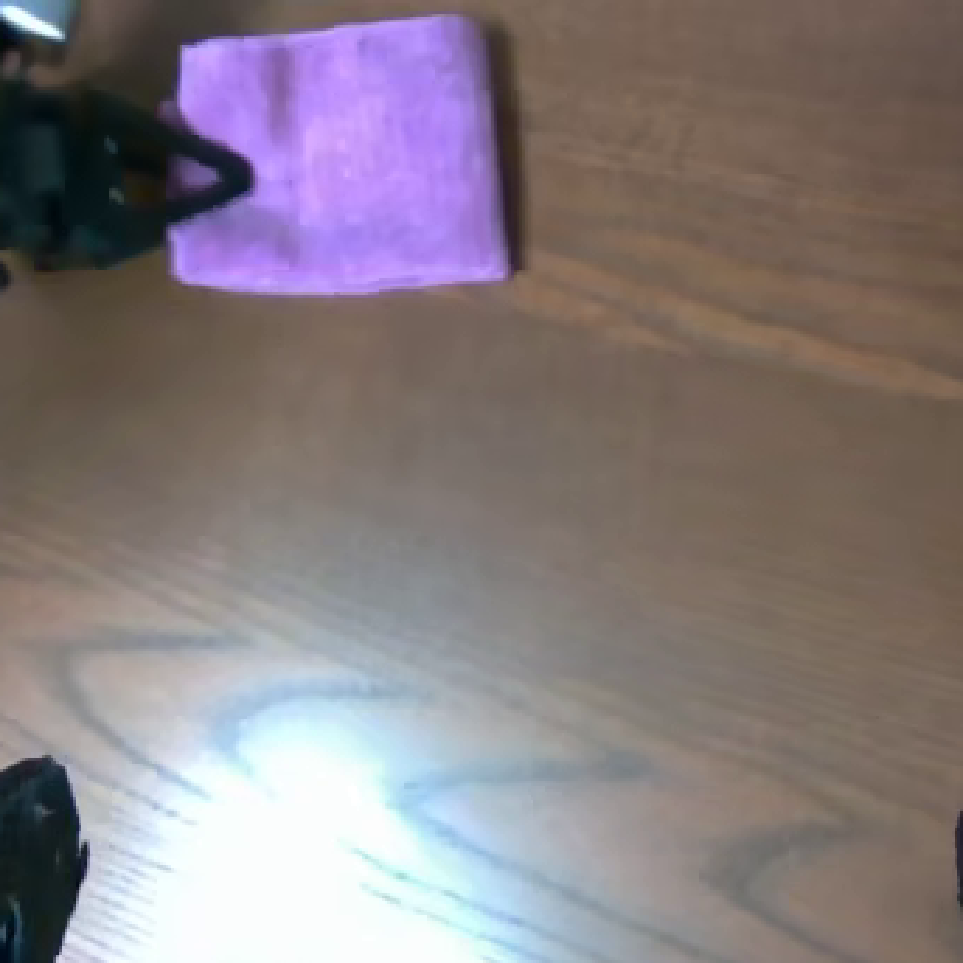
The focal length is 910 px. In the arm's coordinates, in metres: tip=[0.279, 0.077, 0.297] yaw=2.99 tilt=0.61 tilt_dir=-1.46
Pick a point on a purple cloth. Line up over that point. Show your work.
Purple cloth: at (355, 110)
Going straight down, the gripper lands at: (638, 694)
Gap right in the picture ≈ -0.126 m
Gap up in the picture ≈ 0.268 m
Picture right, in the arm's axes = (cos(yaw), sin(yaw)) = (cos(2.99), sin(2.99)) = (-0.989, 0.151)
Picture up, in the arm's axes = (-sin(yaw), cos(yaw)) = (-0.151, -0.989)
Move = gap right × picture right + gap up × picture up = -0.126 × (-0.989, 0.151) + 0.268 × (-0.151, -0.989) = (0.084, -0.284) m
New position = tip + move = (0.279, 0.077) + (0.084, -0.284) = (0.363, -0.207) m
Length of the move = √(0.084² + (-0.284)²) = 0.296 m
Already lined up (within 0.02 m)? 0.296 ≥ 0.02, so no
